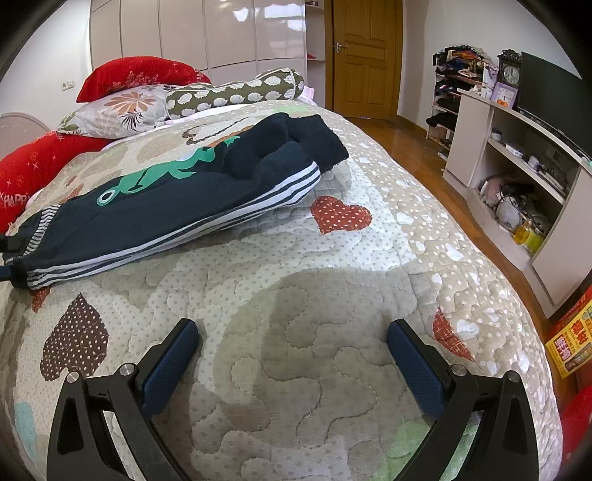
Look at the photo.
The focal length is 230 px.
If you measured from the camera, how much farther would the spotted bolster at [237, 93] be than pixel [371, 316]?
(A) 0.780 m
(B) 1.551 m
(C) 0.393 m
(C)
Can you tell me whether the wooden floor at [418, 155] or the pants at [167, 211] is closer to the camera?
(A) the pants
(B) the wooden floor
(A)
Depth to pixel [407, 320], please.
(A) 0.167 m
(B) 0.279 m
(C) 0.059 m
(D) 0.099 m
(D)
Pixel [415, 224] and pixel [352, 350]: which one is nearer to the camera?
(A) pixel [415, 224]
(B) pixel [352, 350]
(B)
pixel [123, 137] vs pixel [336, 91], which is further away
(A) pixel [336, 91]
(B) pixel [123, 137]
(A)
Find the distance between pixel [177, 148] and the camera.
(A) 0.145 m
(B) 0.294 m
(B)
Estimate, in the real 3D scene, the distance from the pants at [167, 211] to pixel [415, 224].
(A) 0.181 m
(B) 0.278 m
(A)
